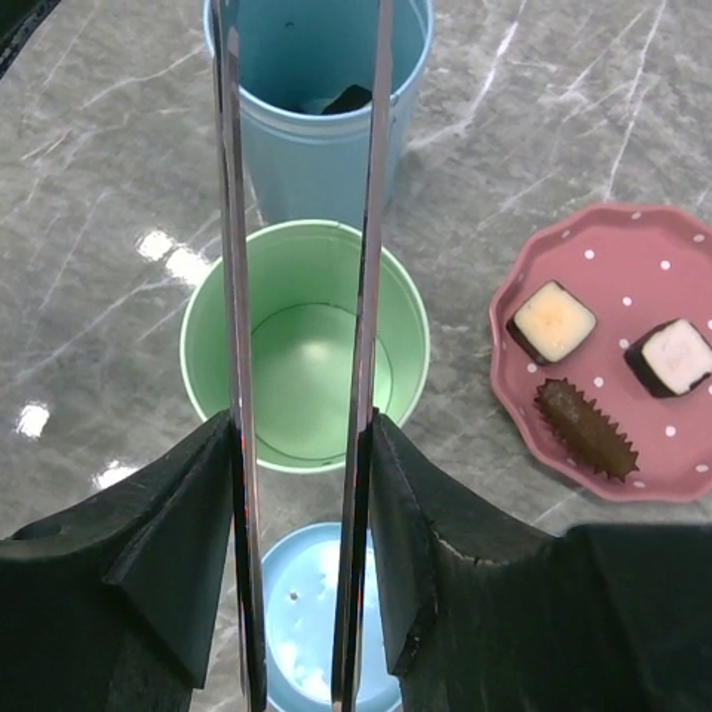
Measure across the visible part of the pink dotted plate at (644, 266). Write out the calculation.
True size ~ 19.1 cm
Edges: (637, 206), (637, 499)
Size in pixels = 499 - 206 = 293 px
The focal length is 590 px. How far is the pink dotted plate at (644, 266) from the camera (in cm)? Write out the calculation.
Distance = focal length * true size / size in pixels = 590 * 19.1 / 293 = 38.5 cm
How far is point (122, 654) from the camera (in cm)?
6.8
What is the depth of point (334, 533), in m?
0.368
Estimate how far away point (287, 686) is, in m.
0.348
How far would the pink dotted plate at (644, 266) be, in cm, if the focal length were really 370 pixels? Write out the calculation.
Distance = focal length * true size / size in pixels = 370 * 19.1 / 293 = 24.1 cm
